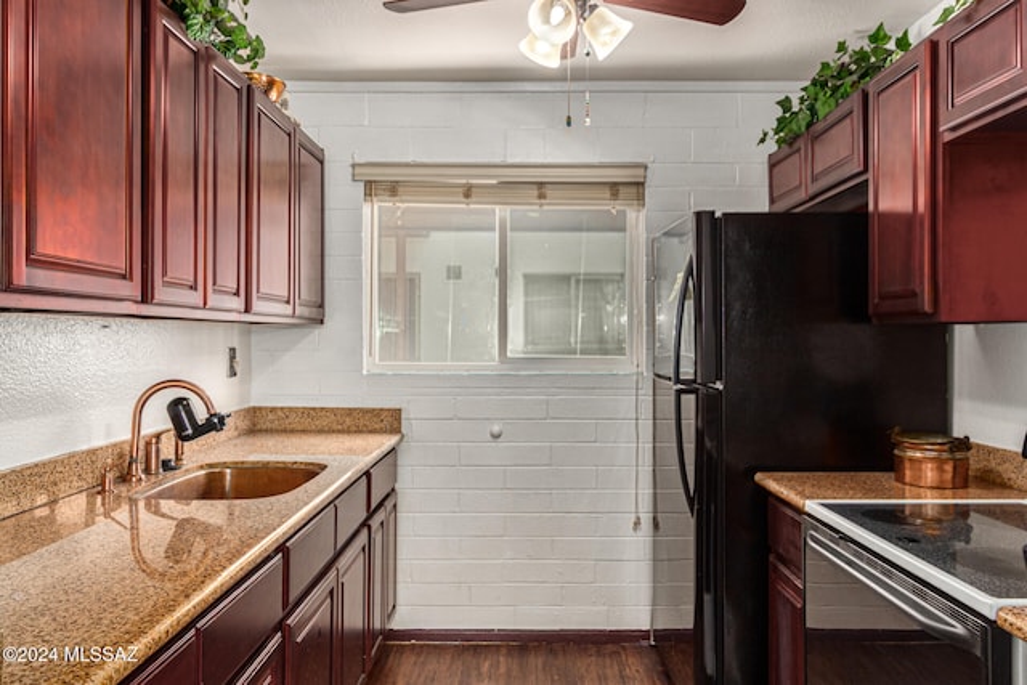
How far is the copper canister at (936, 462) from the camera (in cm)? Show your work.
Opposite edges: (893, 458), (969, 458)
Real size ≈ 22.4 cm
Size in the image = 969 - 893 = 76 px
Focal length ≈ 690 px
Distance from the camera = focal length × real size / size in the image = 690 × 22.4 / 76 = 203.4 cm
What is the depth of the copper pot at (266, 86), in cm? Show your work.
Opposite edges: (245, 72), (280, 101)
Real size ≈ 16.1 cm
Size in the image = √((280 - 245)² + (101 - 72)²) = 45 px
Distance from the camera = focal length × real size / size in the image = 690 × 16.1 / 45 = 246.9 cm
